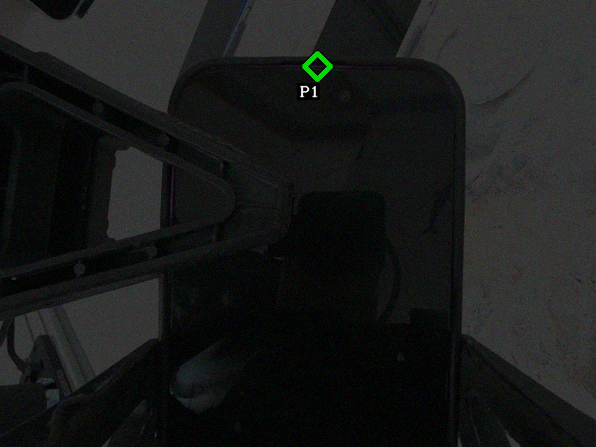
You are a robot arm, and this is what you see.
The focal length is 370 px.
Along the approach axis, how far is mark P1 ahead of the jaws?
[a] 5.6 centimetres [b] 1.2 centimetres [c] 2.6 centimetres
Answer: c
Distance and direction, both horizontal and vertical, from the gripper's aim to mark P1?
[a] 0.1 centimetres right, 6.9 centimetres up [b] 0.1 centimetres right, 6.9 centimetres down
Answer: a
